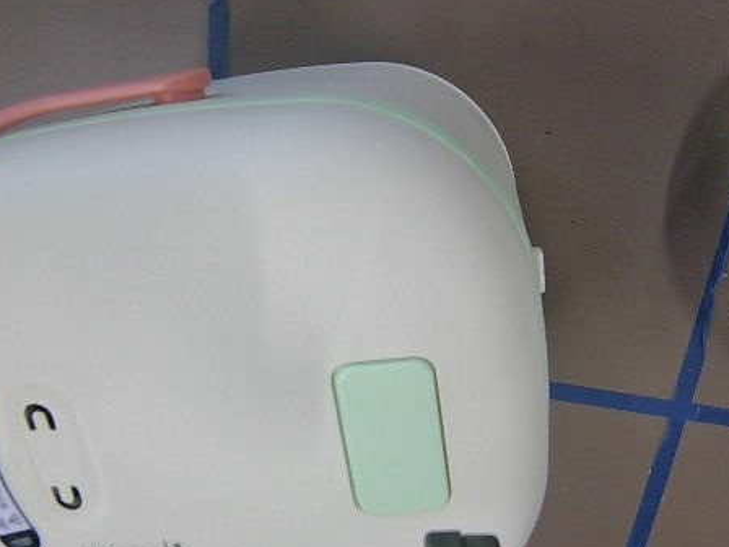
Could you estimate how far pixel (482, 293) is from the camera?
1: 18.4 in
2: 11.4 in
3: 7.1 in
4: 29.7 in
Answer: 3
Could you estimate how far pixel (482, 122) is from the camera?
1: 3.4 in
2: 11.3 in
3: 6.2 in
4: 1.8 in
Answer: 2
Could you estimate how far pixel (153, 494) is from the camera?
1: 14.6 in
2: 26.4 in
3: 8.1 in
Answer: 3
